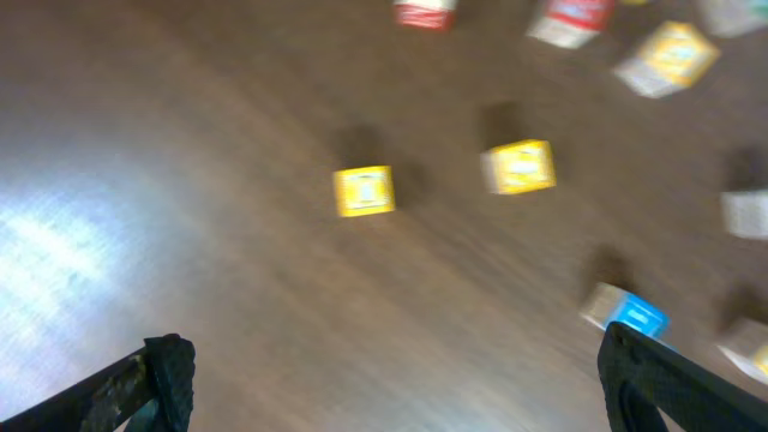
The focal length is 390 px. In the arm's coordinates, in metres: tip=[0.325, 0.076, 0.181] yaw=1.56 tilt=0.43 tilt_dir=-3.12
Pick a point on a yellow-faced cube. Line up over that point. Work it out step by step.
Yellow-faced cube: at (364, 184)
Spot straight below the gripper: (386, 254)
Error right in the picture ≈ -0.015 m
Error up in the picture ≈ 0.050 m
Picture right, in the arm's axes = (cos(yaw), sin(yaw)) = (cos(1.56), sin(1.56)) = (0.011, 1.000)
Picture up, in the arm's axes = (-sin(yaw), cos(yaw)) = (-1.000, 0.011)
Move = error right × picture right + error up × picture up = -0.015 × (0.011, 1.000) + 0.050 × (-1.000, 0.011) = (-0.050, -0.014) m
New position = tip + move = (0.325, 0.076) + (-0.050, -0.014) = (0.275, 0.062) m
Length of the move = √((-0.050)² + (-0.014)²) = 0.052 m
Lined up to begin with (within 0.02 m)? 0.052 ≥ 0.02, so no
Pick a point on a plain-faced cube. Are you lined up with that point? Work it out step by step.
Plain-faced cube: at (615, 305)
Spot straight below the gripper: (386, 254)
Error right in the picture ≈ 0.155 m
Error up in the picture ≈ -0.029 m
Picture right, in the arm's axes = (cos(yaw), sin(yaw)) = (cos(1.56), sin(1.56)) = (0.011, 1.000)
Picture up, in the arm's axes = (-sin(yaw), cos(yaw)) = (-1.000, 0.011)
Move = error right × picture right + error up × picture up = 0.155 × (0.011, 1.000) + (-0.029) × (-1.000, 0.011) = (0.031, 0.155) m
New position = tip + move = (0.325, 0.076) + (0.031, 0.155) = (0.356, 0.231) m
Length of the move = √(0.031² + 0.155²) = 0.158 m
Lined up (within 0.02 m)? 0.158 ≥ 0.02, so no
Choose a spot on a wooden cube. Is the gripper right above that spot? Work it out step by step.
Wooden cube: at (676, 55)
Spot straight below the gripper: (386, 254)
Error right in the picture ≈ 0.186 m
Error up in the picture ≈ 0.135 m
Picture right, in the arm's axes = (cos(yaw), sin(yaw)) = (cos(1.56), sin(1.56)) = (0.011, 1.000)
Picture up, in the arm's axes = (-sin(yaw), cos(yaw)) = (-1.000, 0.011)
Move = error right × picture right + error up × picture up = 0.186 × (0.011, 1.000) + 0.135 × (-1.000, 0.011) = (-0.133, 0.187) m
New position = tip + move = (0.325, 0.076) + (-0.133, 0.187) = (0.192, 0.263) m
Length of the move = √((-0.133)² + 0.187²) = 0.229 m
Lined up (within 0.02 m)? 0.229 ≥ 0.02, so no
